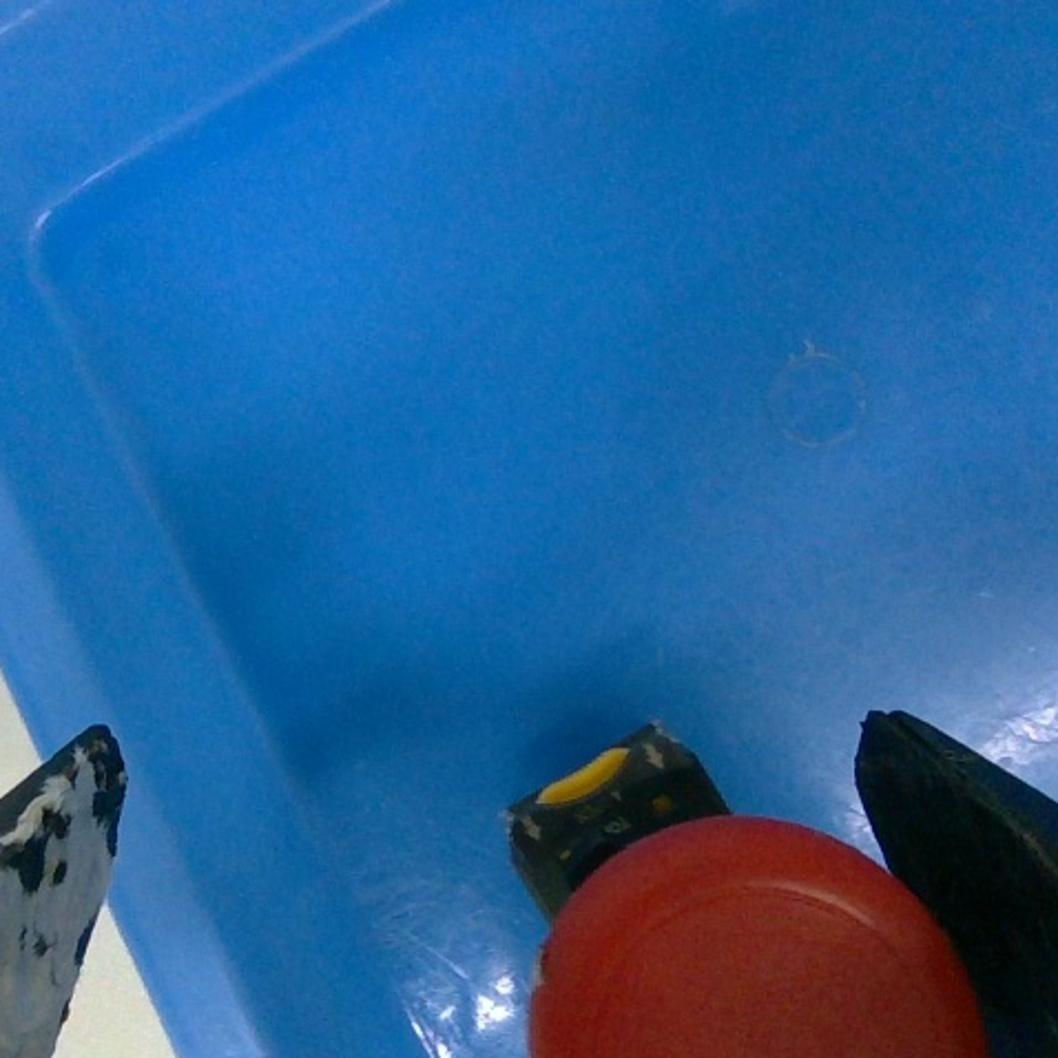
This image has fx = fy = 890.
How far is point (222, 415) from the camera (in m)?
0.168
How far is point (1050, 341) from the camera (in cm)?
15.2
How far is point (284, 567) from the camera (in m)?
0.163
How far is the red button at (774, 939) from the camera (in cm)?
7.6
